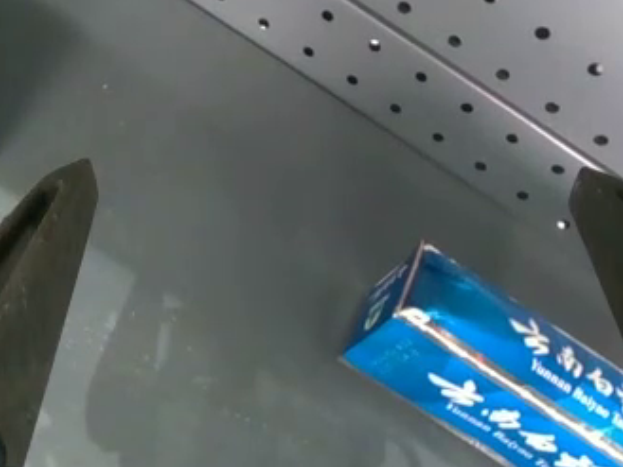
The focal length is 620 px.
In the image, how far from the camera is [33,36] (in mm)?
255

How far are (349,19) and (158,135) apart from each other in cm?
9.8

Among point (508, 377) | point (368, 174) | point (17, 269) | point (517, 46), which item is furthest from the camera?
point (368, 174)

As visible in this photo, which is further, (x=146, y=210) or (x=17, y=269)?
(x=146, y=210)

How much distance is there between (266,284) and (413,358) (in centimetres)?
6.8

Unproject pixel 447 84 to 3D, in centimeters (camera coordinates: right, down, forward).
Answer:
(6.0, -6.6, 27.0)

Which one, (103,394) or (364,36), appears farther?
(364,36)

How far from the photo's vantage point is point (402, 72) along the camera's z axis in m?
0.276

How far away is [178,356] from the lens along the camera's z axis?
22.6 centimetres

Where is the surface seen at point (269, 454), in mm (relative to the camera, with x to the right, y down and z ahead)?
(-16, 80, 223)

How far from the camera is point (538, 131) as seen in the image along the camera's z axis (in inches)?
10.55

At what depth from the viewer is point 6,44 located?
0.817 ft

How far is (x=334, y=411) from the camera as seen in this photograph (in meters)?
0.238

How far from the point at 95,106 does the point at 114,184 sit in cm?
3.7

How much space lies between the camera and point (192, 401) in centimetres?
22.1

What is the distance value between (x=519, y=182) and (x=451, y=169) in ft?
0.108

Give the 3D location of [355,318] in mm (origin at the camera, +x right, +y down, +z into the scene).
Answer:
(17, 35, 254)

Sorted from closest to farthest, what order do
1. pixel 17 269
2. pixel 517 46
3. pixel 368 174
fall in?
pixel 17 269 → pixel 517 46 → pixel 368 174

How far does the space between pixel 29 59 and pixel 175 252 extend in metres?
0.104

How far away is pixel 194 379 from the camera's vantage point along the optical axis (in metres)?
0.225

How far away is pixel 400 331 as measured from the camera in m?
0.206

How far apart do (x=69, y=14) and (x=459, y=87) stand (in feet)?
0.582

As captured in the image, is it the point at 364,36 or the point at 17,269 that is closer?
the point at 17,269
